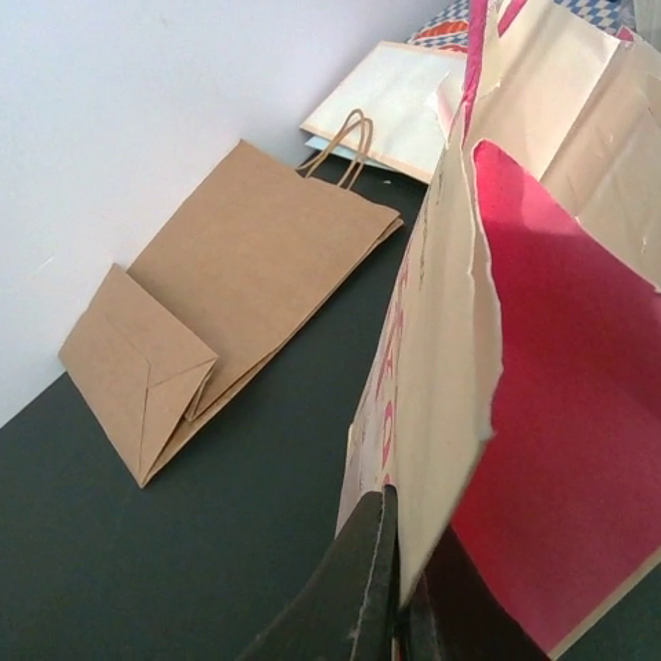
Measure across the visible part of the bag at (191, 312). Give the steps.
Physical span ≈ 30.2 cm
Opposite edges: (93, 410), (324, 182)
Span in pixels = √((324 − 93)² + (410 − 182)²) = 325 px
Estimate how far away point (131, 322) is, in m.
0.500
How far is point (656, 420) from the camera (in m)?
0.131
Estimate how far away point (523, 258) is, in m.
0.150
